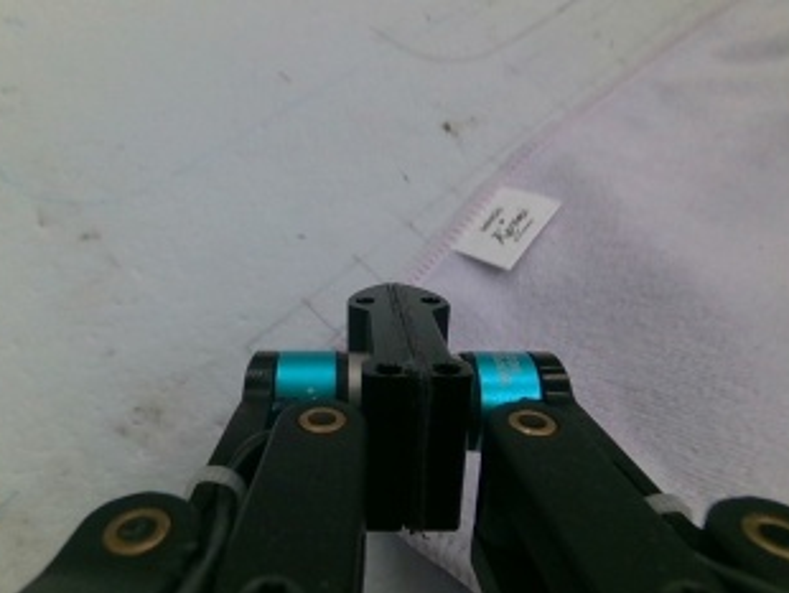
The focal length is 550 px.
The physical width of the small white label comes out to 0.7 inches.
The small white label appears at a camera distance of 6.4 inches.
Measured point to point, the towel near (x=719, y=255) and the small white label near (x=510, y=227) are 2.5 inches apart.
